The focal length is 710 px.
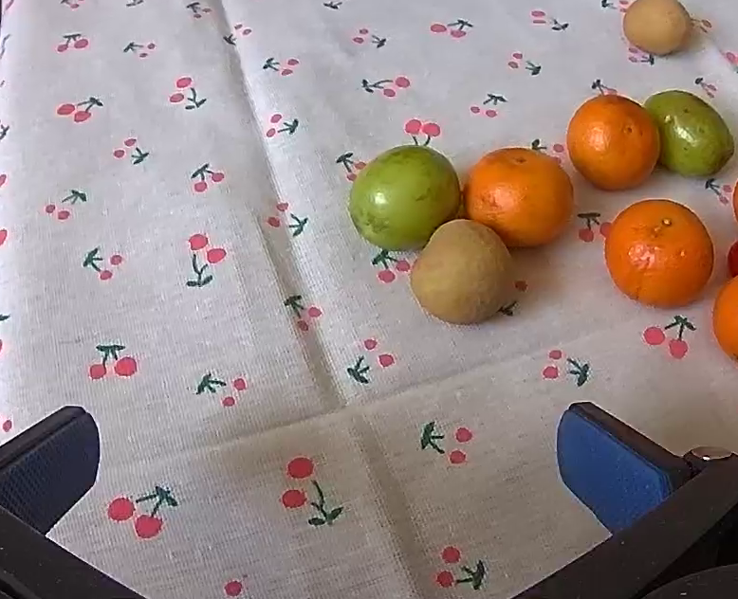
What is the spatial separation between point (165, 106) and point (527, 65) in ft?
0.47

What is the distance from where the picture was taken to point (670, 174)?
0.24 m

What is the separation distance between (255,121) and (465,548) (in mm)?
163

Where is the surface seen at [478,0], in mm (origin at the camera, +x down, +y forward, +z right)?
(-132, 293, 50)

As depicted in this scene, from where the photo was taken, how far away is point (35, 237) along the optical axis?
216mm

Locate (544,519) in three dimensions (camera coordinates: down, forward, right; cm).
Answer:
(5.7, 17.3, 4.5)

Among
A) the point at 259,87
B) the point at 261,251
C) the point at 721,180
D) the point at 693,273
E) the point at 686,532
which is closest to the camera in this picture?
the point at 686,532

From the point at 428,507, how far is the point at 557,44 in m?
0.20

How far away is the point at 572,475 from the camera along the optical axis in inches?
5.32

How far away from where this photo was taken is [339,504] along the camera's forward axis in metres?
0.17

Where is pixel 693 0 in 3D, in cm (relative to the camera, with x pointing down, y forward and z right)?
(-14.1, 29.7, 16.0)

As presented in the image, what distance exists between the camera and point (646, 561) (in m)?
0.07

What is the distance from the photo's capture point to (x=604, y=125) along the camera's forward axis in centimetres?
21.6

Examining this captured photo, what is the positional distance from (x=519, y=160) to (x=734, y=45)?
0.16 m

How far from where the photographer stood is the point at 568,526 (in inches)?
6.76

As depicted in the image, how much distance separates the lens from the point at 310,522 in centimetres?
17.1

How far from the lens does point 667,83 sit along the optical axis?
265 mm

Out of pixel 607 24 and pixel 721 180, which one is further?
pixel 607 24

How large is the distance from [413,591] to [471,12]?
0.23 m

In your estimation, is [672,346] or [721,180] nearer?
[672,346]

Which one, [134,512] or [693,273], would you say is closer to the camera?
[134,512]

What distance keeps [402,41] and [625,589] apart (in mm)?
248

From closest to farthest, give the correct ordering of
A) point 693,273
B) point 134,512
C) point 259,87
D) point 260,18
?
point 134,512
point 693,273
point 259,87
point 260,18
